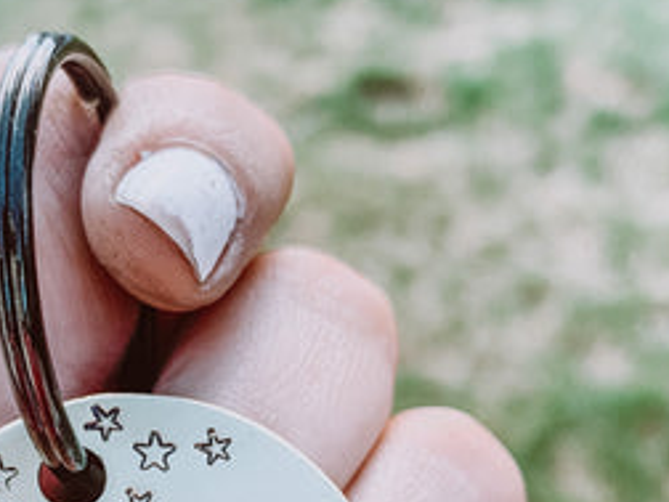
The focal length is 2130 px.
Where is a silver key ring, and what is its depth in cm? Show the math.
Location: (22, 240)
Opposite edges: (33, 38), (59, 484)
Size in the image = √((59 - 33)² + (484 - 38)²) = 447 px
Actual size ≈ 3.1 cm
Distance from the camera = focal length × actual size / size in the image = 2130 × 3.1 / 447 = 14.8 cm
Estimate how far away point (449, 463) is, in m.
0.185
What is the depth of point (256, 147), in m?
0.176
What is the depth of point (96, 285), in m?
0.175
